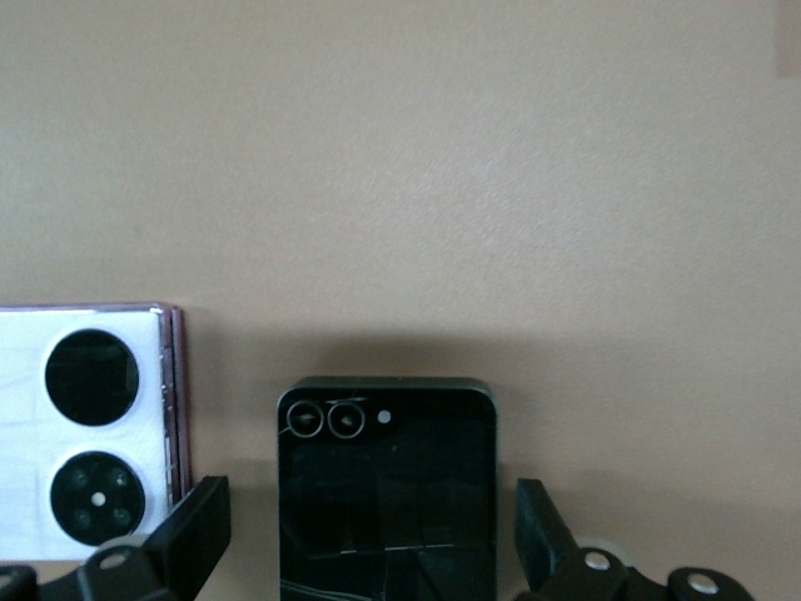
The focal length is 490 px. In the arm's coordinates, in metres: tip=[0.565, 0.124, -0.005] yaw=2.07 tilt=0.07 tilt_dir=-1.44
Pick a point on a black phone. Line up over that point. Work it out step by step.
Black phone: pixel (388, 462)
Going straight down, the gripper lands at: (374, 489)
Gap right in the image: about 0.007 m
Gap up in the image: about 0.012 m
Image right, in the arm's axes = (cos(yaw), sin(yaw)) = (cos(2.07), sin(2.07)) = (-0.479, 0.878)
Image up, in the arm's axes = (-sin(yaw), cos(yaw)) = (-0.878, -0.479)
Move = gap right * image right + gap up * image up = 0.007 * (-0.479, 0.878) + 0.012 * (-0.878, -0.479) = (-0.014, 0.000) m
Target = tip + move = (0.565, 0.124) + (-0.014, 0.000) = (0.551, 0.124) m
Length of the move = sqrt((-0.014)^2 + 0.000^2) = 0.014 m
Lined up to begin with (within 0.02 m)? 0.014 < 0.02, so yes
